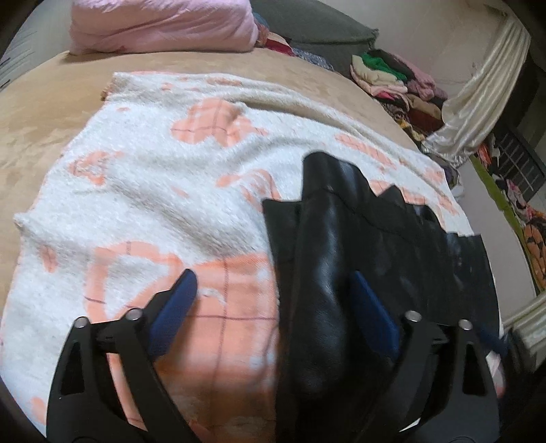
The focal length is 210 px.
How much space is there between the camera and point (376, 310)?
8.0cm

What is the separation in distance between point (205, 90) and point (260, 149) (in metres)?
0.156

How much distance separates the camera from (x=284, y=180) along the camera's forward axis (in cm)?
24.0

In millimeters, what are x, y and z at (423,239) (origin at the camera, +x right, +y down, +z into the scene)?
(186, 23, 213)

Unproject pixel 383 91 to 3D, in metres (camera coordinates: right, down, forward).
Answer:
(0.813, -0.952, 1.191)

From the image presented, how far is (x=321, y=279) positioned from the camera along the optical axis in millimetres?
120

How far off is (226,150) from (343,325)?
0.204 metres

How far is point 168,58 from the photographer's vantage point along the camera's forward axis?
0.433 meters

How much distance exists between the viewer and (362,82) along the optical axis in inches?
51.41

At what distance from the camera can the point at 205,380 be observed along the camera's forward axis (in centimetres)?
9.5

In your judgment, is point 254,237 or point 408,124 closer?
point 254,237

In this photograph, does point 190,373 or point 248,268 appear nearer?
point 190,373

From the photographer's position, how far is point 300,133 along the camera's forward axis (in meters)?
0.328

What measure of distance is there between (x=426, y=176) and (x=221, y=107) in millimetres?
599

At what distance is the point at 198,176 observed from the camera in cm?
19.2

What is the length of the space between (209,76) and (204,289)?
403 millimetres

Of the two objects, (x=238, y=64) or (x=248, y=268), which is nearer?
(x=248, y=268)

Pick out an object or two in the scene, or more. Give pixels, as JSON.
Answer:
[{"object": "black leather garment", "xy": [341, 245]}, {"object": "cream curtain", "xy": [478, 95]}, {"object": "tan bedsheet", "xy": [41, 112]}]
